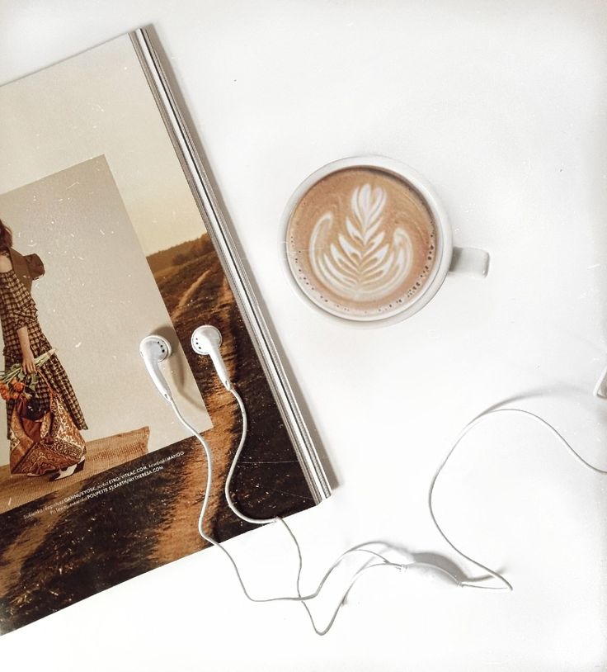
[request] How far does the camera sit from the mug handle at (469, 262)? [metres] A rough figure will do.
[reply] That's 0.40 metres.
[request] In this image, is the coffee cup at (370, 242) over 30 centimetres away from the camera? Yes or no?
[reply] Yes
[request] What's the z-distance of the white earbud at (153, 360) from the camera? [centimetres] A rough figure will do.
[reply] About 40 centimetres.
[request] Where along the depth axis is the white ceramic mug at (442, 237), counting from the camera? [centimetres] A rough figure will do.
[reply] It's 40 centimetres away.
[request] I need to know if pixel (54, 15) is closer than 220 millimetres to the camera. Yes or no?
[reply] No
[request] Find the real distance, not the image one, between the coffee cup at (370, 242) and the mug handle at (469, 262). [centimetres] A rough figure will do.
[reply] Approximately 5 centimetres.
